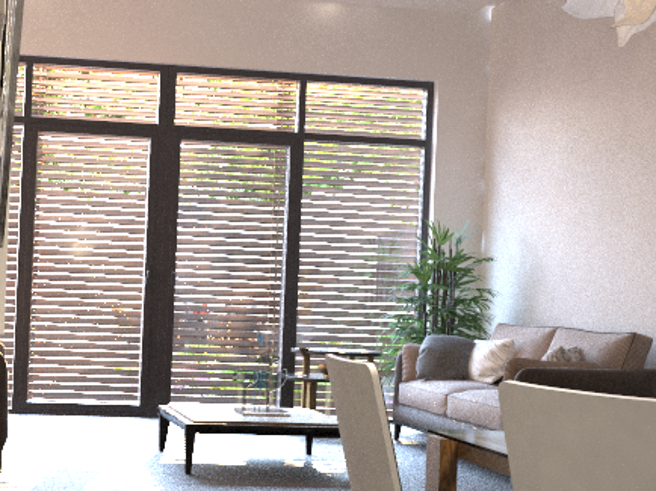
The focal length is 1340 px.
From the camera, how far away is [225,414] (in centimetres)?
813

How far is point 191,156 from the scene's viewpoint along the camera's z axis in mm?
11112

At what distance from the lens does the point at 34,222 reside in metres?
10.7

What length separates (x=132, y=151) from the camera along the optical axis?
10980mm

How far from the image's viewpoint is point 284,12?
11174 mm

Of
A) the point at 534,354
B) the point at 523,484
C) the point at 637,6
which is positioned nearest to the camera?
the point at 523,484

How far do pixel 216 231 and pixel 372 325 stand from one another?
156 cm

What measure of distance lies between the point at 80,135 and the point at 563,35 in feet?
12.6

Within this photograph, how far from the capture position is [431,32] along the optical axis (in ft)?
37.7

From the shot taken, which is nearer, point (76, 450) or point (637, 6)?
point (637, 6)

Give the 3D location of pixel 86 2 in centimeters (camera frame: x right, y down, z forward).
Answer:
(-195, -197, 1074)

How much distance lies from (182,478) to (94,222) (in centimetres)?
391

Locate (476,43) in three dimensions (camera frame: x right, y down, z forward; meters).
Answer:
(1.24, -1.70, 11.61)

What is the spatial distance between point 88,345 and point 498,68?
4101 millimetres

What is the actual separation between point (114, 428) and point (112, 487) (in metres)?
2.97

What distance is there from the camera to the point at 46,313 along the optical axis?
35.3 feet

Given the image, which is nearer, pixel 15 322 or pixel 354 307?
pixel 15 322

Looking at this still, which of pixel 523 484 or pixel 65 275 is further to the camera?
pixel 65 275

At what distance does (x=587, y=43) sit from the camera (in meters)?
9.88

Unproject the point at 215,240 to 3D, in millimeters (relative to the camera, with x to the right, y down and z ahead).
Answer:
(-939, -39, 11148)

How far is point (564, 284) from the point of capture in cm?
1001

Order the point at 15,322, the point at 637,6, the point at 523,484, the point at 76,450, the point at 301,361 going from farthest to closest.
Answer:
the point at 301,361
the point at 15,322
the point at 76,450
the point at 637,6
the point at 523,484

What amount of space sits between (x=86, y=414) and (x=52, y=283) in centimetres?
111
